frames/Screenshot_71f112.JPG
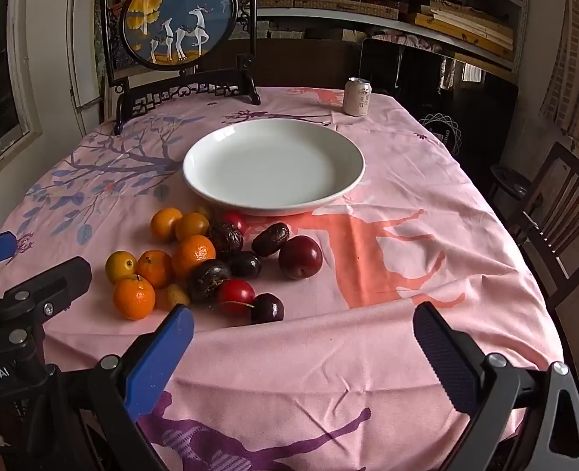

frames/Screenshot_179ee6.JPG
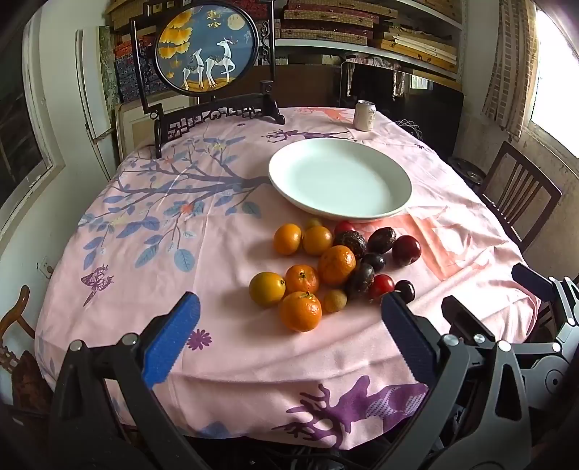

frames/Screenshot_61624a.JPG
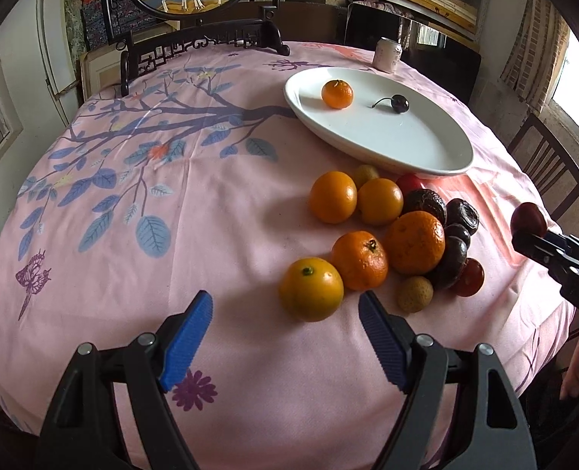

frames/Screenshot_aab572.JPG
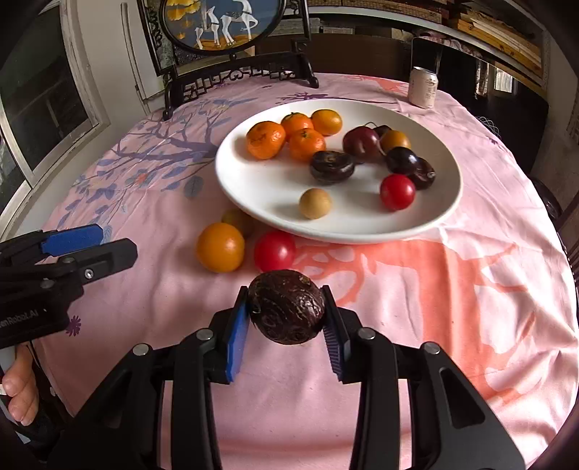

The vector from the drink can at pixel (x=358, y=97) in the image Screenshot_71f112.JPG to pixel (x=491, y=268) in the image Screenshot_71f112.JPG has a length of 18.9 inches.
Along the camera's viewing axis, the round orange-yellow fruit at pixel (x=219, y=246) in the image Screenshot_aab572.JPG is 5.6 inches out.
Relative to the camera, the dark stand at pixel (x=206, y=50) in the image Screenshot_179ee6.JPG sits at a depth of 16.5 inches.
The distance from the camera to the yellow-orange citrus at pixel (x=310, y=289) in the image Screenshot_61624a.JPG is 4.5 inches.
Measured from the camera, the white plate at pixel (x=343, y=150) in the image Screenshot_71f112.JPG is 15.3 inches away.
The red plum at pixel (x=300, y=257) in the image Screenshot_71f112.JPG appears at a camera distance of 9.1 inches.
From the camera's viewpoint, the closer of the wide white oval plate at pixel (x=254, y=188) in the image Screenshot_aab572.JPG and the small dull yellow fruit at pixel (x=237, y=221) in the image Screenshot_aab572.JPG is the small dull yellow fruit.
